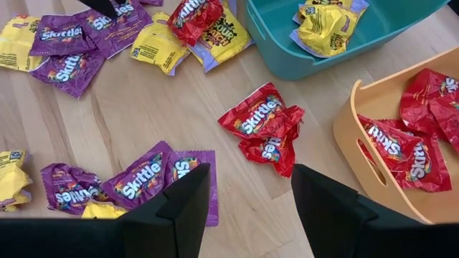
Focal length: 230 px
Operator: Along the approach direction, how far must the gripper still advance to reach the purple packet at x=61, y=39 (centimeters)?
Robot: 22.7cm
Operator: Which way is the orange bin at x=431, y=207 from the hand, and how far along each of the hand's axes (centimeters)?
Robot: 20.3cm to the right; 10.5cm down; 10.3cm forward
Operator: Give the distance from the end effector fingertips to the smaller red packet at x=270, y=150. Measure in centimeters.
Robot: 15.0cm
